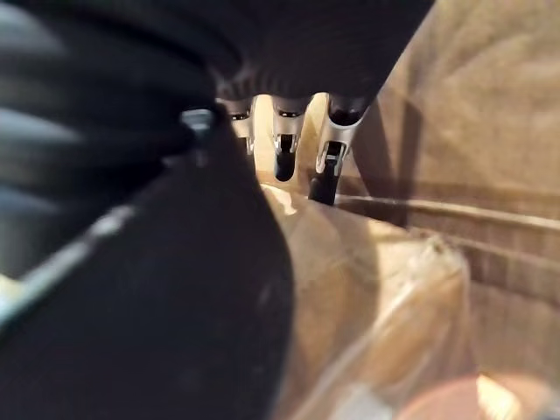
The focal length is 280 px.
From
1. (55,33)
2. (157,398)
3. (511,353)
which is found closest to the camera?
(55,33)

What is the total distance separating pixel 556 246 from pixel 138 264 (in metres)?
0.159

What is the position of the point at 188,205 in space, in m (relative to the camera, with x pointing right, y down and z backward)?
(-0.021, -0.005, -0.074)

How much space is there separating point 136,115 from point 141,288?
3.6cm

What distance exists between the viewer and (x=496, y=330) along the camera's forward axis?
0.475 feet

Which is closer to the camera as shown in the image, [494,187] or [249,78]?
[249,78]

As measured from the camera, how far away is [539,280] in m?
0.120

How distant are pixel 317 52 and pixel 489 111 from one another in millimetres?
104

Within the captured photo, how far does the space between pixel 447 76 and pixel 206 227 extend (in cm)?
13.4

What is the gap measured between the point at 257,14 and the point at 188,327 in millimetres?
68

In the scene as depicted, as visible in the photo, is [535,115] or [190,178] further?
[535,115]

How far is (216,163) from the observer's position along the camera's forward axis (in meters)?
0.076

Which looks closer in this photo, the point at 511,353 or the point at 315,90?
the point at 315,90

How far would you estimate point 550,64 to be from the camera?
0.346 feet

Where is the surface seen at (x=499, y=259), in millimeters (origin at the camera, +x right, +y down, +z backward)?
(125, 19, -148)

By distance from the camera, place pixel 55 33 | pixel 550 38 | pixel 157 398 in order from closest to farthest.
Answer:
pixel 55 33, pixel 157 398, pixel 550 38

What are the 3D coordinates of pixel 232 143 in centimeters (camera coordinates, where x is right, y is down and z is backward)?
(-1.0, -2.2, -7.7)

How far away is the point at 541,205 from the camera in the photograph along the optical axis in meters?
0.115

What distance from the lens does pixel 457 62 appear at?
126mm

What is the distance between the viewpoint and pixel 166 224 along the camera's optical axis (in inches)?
2.75

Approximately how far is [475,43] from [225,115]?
0.401ft

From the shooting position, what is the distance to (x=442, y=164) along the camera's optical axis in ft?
0.453

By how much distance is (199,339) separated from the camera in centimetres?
6.9
